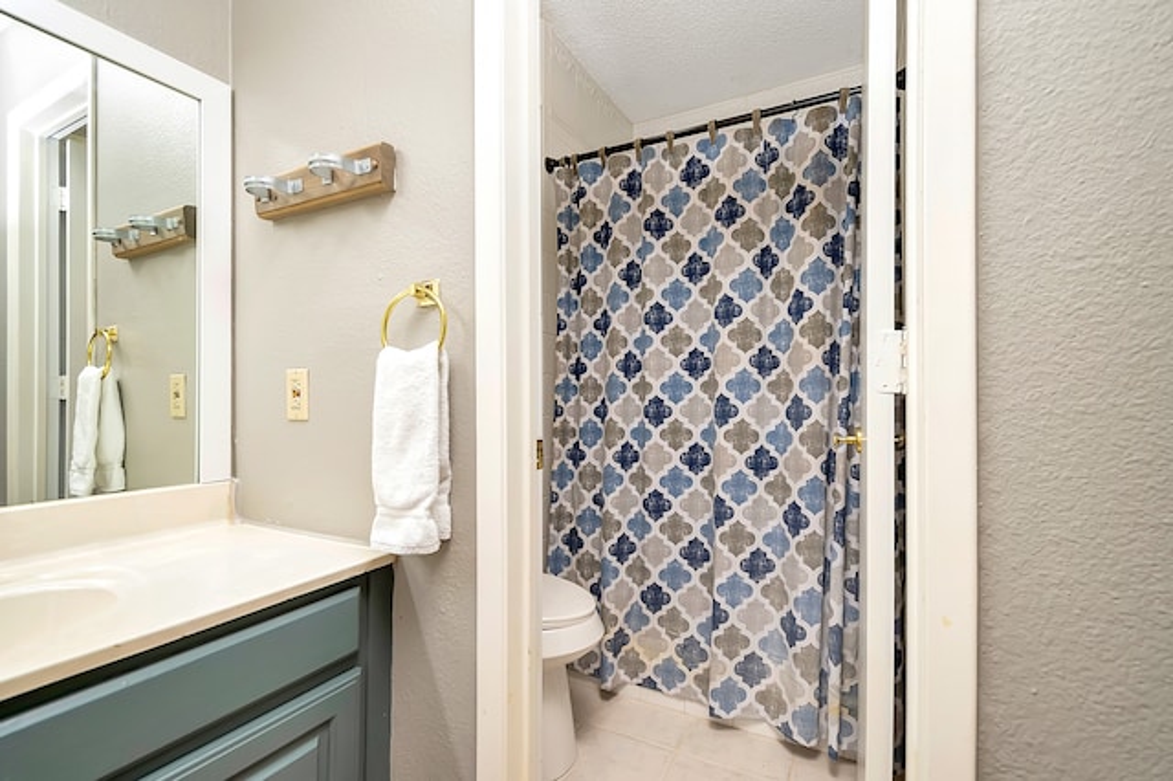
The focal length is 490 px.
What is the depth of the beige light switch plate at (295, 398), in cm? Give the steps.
Edge pixels: (297, 368), (297, 421)
Actual size ≈ 12.4 cm
Size in pixels = 421 - 368 = 53 px
Depth = focal length · actual size / size in pixels = 490 · 12.4 / 53 = 114.6 cm
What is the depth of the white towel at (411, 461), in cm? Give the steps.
Edge pixels: (411, 348), (410, 554)
Actual size ≈ 37.9 cm
Size in pixels = √((411 - 410)² + (554 - 348)²) = 206 px
Depth = focal length · actual size / size in pixels = 490 · 37.9 / 206 = 90.2 cm
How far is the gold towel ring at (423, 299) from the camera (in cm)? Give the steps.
Edge pixels: (438, 282), (438, 346)
Actual size ≈ 12.8 cm
Size in pixels = 346 - 282 = 64 px
Depth = focal length · actual size / size in pixels = 490 · 12.8 / 64 = 98.0 cm
